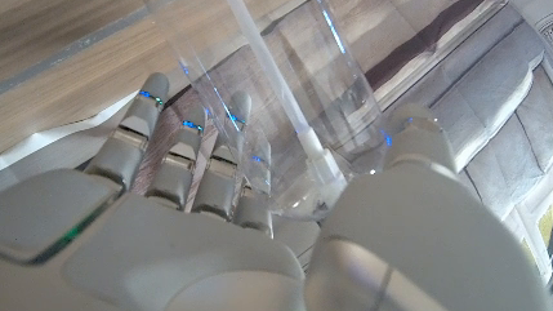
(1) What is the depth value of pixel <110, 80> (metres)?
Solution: 0.304 metres or so.
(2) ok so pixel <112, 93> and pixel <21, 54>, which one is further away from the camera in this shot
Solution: Pixel <112, 93> is more distant.
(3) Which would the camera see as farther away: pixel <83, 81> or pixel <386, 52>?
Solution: My answer is pixel <386, 52>.
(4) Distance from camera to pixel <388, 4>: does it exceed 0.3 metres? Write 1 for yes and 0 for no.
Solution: 1
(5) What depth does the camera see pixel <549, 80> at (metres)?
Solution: Somewhere near 0.699 metres.
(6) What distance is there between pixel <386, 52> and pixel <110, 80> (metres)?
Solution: It comes to 0.472 metres.
